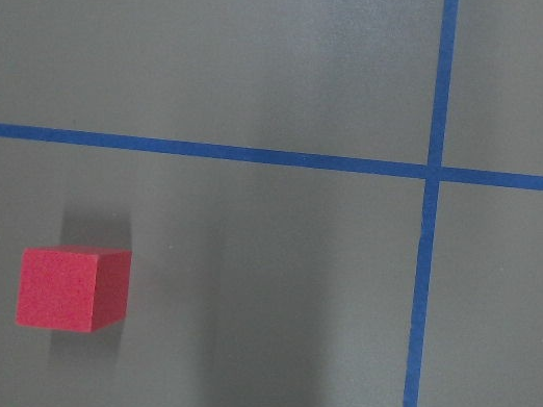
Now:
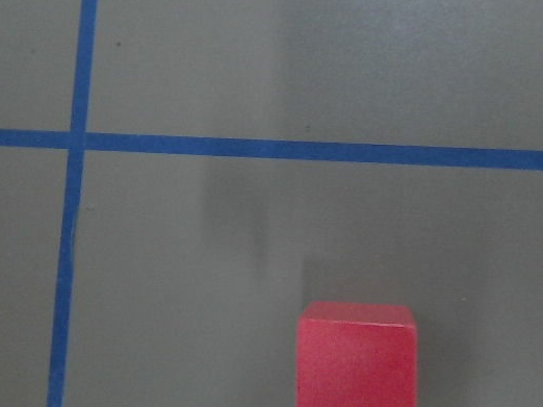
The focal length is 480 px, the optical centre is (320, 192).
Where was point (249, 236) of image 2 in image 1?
[26, 196]
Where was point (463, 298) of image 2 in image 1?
[170, 247]
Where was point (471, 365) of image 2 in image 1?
[171, 294]
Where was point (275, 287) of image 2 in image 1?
[41, 234]
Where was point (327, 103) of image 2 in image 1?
[89, 104]
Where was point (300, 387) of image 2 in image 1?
[20, 293]
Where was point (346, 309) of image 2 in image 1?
[77, 248]
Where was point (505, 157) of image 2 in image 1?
[206, 151]
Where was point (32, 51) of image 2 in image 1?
out of view
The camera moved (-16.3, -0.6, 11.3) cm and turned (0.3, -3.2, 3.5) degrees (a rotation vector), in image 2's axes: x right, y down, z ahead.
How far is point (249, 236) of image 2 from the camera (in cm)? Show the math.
Match in image 1: (26, 196)
Lens distortion: small
With the camera's turn undone = (26, 196) rotated by (-0.3, 3.2, -3.5) degrees = (62, 215)
Disparity in x = 62 - 249 = -187 px
Pixels from centre = 62 - 320 = -258 px
Depth = (focal length · move right - pixels from centre · move ahead) / disparity = (480 · (-16.3) - (-258) · 11.3) / (-187) = (-7824 - (-2915.4)) / (-187) = -4908.6 / (-187) = 26.2 cm
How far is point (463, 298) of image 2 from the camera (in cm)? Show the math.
Match in image 1: (170, 247)
Lens distortion: small
With the camera's turn undone = (170, 247) rotated by (-0.3, 3.2, -3.5) degrees = (202, 257)
Disparity in x = 202 - 463 = -261 px
Pixels from centre = 202 - 320 = -118 px
Depth = (focal length · move right - pixels from centre · move ahead) / disparity = (480 · (-16.3) - (-118) · 11.3) / (-261) = (-7824 - (-1333.4)) / (-261) = -6490.6 / (-261) = 24.9 cm
